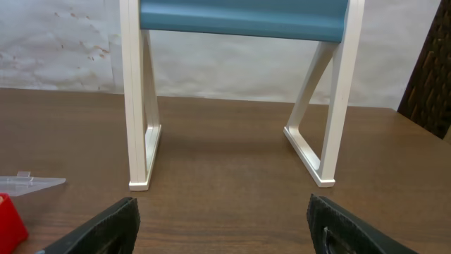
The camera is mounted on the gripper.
How far does the hand need to go straight ahead to be even with the stand located at (239,17)? Answer in a sentence.
The stand located at (239,17) is 246 millimeters ahead.

Sideways distance, fingertips to the stand located at (239,17)? Reply in plain English.
15 millimeters to the right to line up with the stand located at (239,17).

According to the camera on the gripper, do we move up or down to point at the stand located at (239,17)? Tell me briefly.
In the picture, up.

